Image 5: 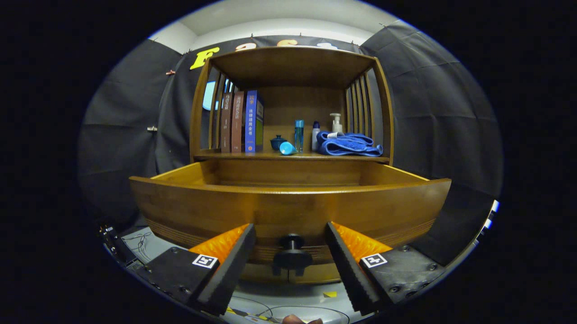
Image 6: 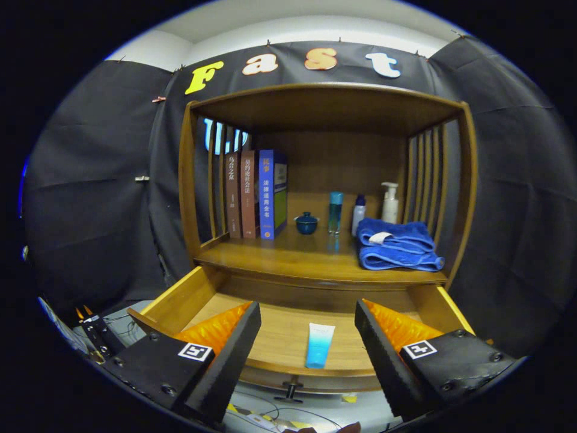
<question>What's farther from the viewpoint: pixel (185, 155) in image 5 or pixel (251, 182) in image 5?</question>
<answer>pixel (185, 155) in image 5</answer>
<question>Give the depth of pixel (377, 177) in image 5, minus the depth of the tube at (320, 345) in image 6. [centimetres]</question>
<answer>8.0 centimetres</answer>
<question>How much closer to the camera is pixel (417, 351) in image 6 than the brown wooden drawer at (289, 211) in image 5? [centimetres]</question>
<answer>8.8 centimetres</answer>
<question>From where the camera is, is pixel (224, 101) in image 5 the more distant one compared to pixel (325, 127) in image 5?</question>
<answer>nope</answer>
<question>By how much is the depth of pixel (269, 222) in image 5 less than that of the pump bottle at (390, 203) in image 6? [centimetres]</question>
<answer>36.4 centimetres</answer>
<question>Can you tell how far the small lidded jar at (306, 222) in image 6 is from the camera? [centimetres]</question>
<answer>about 57.3 centimetres</answer>
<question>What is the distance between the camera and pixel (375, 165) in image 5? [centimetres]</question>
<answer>about 35.4 centimetres</answer>
